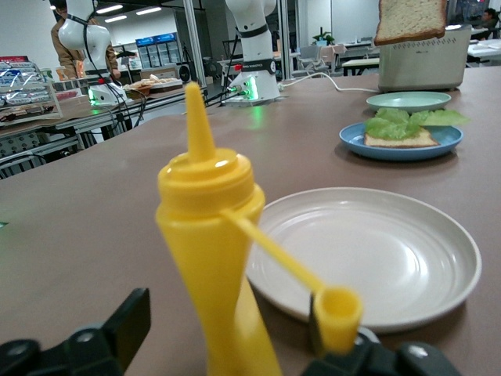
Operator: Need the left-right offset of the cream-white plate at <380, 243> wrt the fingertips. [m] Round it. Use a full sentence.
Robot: For the fingers to line up with the cream-white plate at <380, 243>, the hand should shift 0.13 m to the right.
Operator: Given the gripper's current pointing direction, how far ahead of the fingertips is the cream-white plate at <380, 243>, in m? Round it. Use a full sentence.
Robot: To be level with the cream-white plate at <380, 243>, the gripper must still advance 0.12 m.
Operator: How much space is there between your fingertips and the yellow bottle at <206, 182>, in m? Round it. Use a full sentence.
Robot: The separation between the fingertips and the yellow bottle at <206, 182> measures 0.09 m.
